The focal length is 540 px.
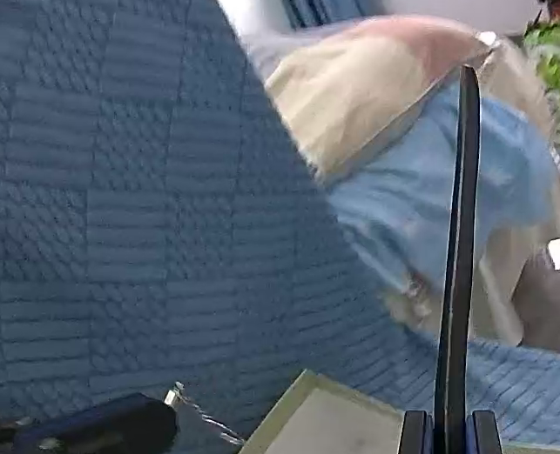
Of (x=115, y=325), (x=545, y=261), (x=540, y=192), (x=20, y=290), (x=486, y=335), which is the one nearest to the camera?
(x=20, y=290)

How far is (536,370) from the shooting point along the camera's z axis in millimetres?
422

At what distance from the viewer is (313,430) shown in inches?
16.36

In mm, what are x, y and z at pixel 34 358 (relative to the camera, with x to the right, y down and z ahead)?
(-157, 73, 301)

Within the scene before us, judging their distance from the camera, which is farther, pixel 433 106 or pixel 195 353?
pixel 433 106

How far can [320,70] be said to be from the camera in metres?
0.584

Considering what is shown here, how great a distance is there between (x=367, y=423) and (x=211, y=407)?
0.123 m

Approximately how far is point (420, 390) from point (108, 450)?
1.266 feet

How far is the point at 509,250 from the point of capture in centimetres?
86.9

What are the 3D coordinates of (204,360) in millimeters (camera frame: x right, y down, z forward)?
(-58, 94, 381)

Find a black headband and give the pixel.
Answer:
[462, 231]

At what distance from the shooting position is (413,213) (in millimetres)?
563

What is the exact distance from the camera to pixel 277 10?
99.13 inches

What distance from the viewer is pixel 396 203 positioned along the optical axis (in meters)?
0.551

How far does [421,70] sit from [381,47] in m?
0.055

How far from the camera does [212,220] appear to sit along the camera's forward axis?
0.395 metres

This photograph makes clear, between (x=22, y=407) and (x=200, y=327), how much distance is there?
14.5cm

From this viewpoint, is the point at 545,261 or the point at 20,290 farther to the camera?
the point at 545,261
